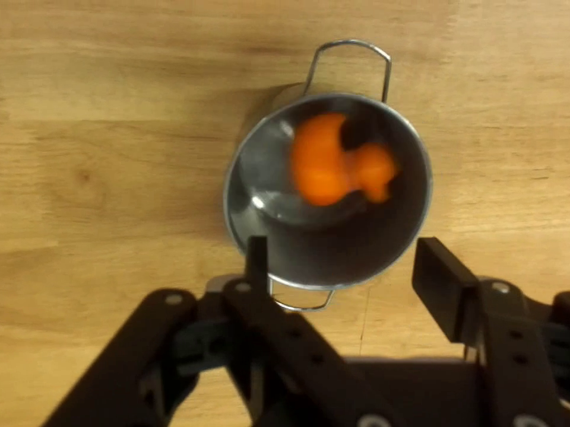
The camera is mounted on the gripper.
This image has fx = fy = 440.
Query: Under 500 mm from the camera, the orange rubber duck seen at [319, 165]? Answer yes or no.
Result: Yes
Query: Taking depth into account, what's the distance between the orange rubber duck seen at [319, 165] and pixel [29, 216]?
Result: 171 mm
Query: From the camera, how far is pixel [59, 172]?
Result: 242 mm
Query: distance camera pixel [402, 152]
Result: 232 mm
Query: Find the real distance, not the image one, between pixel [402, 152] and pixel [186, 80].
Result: 122 mm
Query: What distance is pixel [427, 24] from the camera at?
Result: 246 mm
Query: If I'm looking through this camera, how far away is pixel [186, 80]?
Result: 235 mm
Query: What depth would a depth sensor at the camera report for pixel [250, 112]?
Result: 247 mm
